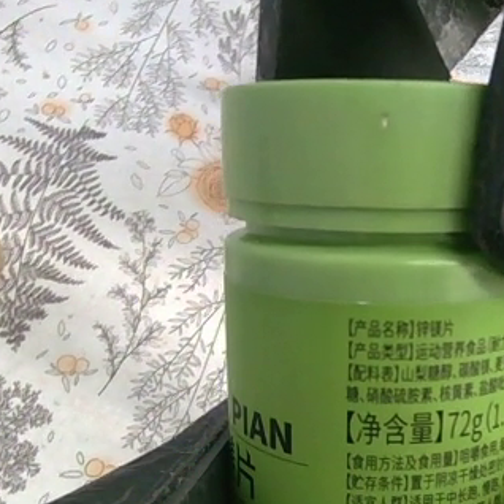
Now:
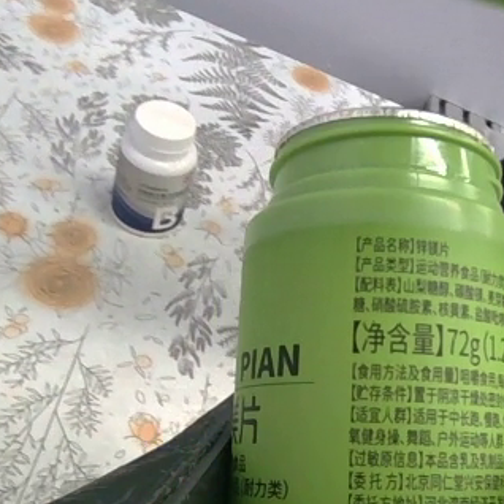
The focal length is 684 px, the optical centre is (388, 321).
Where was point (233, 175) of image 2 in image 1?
hidden
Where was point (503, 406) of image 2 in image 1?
moved
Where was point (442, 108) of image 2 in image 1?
out of view
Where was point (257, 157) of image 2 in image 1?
hidden
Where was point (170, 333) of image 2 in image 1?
hidden
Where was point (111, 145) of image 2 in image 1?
hidden
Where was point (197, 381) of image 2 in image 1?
hidden
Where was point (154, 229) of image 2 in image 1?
hidden
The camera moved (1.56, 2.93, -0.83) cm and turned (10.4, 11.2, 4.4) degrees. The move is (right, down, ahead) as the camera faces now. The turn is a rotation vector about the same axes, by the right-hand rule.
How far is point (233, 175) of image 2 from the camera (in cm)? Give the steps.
Match in image 1: hidden, so can't triangulate
Estimated depth ≈ 56.3 cm
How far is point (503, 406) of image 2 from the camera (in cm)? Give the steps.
Match in image 1: it moved, so can't triangulate
Estimated depth ≈ 10.3 cm
